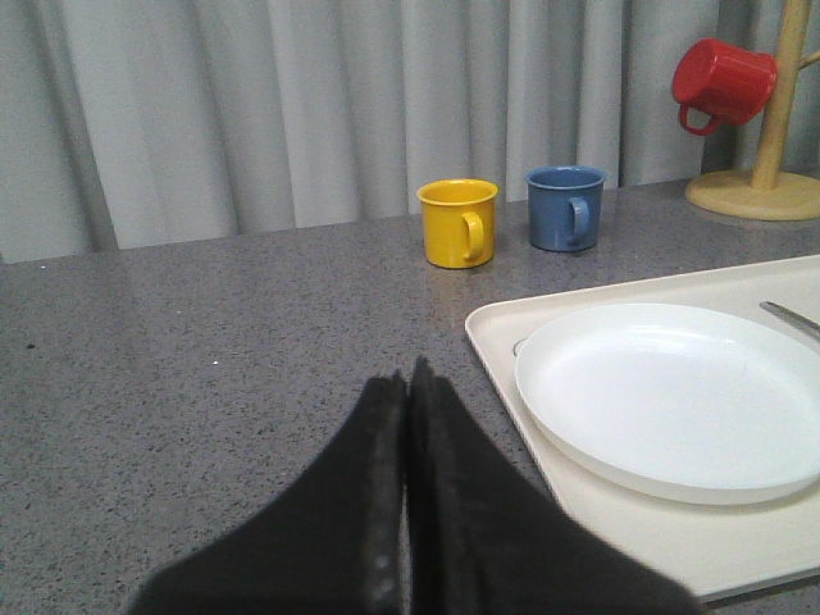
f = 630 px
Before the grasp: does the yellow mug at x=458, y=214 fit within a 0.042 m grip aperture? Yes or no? no
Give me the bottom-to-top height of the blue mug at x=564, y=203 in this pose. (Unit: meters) 0.068 m
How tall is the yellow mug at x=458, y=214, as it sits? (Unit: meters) 0.068 m
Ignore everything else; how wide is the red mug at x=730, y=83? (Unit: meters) 0.100 m
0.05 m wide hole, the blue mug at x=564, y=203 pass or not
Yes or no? no
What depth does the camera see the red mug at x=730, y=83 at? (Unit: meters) 0.640 m
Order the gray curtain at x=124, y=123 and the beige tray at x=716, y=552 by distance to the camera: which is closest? the beige tray
